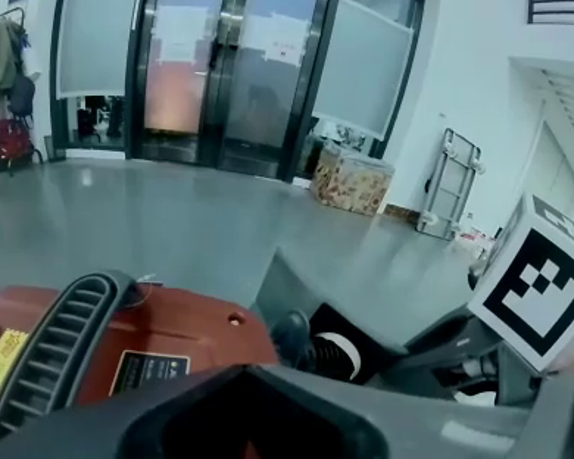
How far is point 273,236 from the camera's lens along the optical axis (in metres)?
1.20

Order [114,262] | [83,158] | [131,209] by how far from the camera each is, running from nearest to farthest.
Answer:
[114,262] < [131,209] < [83,158]

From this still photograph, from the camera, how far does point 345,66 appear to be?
1.85 metres

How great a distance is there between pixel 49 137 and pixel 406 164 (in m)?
3.44

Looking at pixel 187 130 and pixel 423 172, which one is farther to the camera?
pixel 423 172

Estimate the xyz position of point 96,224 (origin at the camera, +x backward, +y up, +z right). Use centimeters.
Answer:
(-82.5, 4.8, -91.0)

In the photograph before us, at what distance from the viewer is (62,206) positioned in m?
0.85

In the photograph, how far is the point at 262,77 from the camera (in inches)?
69.15

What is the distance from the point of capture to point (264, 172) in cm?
218.6

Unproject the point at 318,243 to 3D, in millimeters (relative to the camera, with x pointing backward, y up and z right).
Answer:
(-1283, -79, 182)

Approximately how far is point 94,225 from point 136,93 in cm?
149.0

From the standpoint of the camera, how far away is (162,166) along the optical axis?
1794mm

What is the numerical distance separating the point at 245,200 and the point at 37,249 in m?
1.25

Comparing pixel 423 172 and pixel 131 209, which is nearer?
pixel 131 209

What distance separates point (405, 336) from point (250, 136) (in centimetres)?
192.7

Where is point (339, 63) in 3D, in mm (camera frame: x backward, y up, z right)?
(-1824, 1499, 525)

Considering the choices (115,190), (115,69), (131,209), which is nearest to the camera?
(131,209)

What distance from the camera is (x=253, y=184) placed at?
191.3cm

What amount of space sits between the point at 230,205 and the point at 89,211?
0.85 metres

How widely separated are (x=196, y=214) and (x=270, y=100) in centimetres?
132.3

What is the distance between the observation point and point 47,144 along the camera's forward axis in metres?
1.32

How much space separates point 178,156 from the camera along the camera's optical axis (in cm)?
193.8
